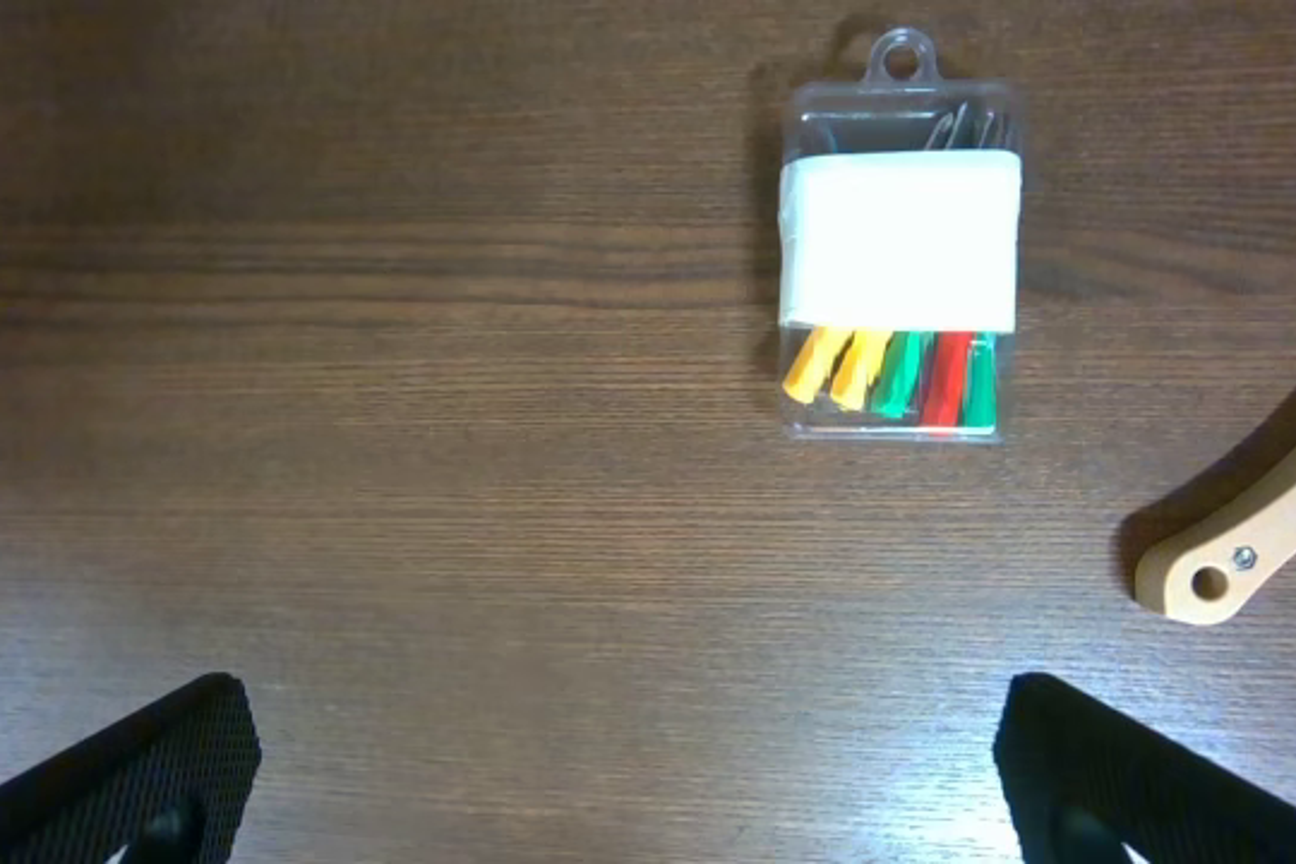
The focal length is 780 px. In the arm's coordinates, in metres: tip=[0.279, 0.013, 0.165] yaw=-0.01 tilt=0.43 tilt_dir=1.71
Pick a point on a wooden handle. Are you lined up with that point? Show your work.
Wooden handle: at (1215, 562)
Where the gripper would land: (651, 527)
Gap right in the image ≈ 0.176 m
Gap up in the image ≈ -0.006 m
Image right, in the arm's axes = (cos(yaw), sin(yaw)) = (cos(-0.01), sin(-0.01)) = (1.000, -0.010)
Image up, in the arm's axes = (-sin(yaw), cos(yaw)) = (0.010, 1.000)
Move = gap right × image right + gap up × image up = 0.176 × (1.000, -0.010) + (-0.006) × (0.010, 1.000) = (0.176, -0.008) m
Goal = tip + move = (0.279, 0.013) + (0.176, -0.008) = (0.455, 0.005) m
Distance to move = √(0.176² + (-0.008)²) = 0.176 m
Lined up (within 0.02 m)? 0.176 ≥ 0.02, so no
